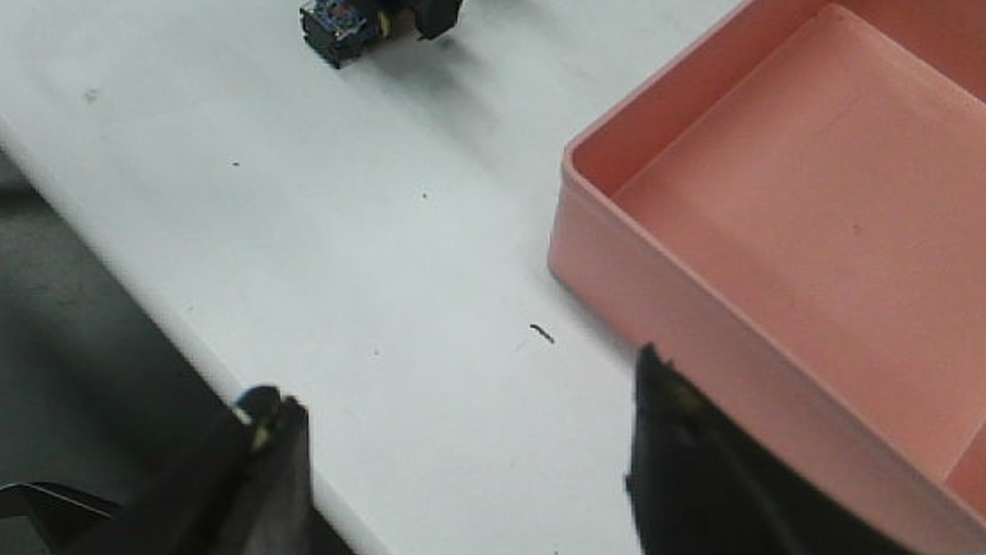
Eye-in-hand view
Query: Euclidean distance, fingertips → the pink bin at (791, 215)?
Result: 17 inches.
